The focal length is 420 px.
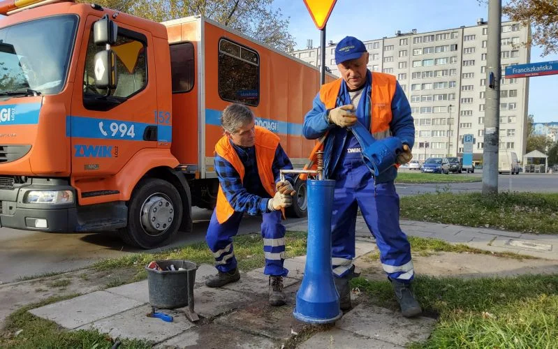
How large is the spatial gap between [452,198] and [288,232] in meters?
4.68

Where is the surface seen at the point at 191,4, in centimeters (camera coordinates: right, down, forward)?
(-312, -608, 1484)

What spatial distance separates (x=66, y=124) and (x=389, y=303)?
383cm

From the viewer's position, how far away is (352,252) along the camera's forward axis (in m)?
3.08

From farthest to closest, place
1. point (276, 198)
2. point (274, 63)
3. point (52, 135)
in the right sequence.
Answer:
point (274, 63), point (52, 135), point (276, 198)

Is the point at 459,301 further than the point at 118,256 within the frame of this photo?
No

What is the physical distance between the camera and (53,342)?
2.44 m

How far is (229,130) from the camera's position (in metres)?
3.11

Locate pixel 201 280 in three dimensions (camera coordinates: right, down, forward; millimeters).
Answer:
(-720, 983, 3857)

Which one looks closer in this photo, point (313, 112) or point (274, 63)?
point (313, 112)

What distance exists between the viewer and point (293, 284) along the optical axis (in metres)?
3.67

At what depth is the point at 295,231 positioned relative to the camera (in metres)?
6.46

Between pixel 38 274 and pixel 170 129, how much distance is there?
2.50 metres

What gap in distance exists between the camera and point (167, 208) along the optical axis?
5.80m

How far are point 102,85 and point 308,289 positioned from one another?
11.5 feet

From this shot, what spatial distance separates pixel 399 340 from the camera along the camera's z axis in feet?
8.25

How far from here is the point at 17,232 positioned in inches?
264

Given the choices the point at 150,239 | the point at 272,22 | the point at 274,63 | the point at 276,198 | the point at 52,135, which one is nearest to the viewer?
the point at 276,198

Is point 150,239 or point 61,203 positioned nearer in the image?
point 61,203

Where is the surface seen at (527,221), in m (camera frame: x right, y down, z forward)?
(4.19, 0.79, 7.00)

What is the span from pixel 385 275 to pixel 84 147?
3.60 m

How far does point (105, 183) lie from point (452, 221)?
5662mm

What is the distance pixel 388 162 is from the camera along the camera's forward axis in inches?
104
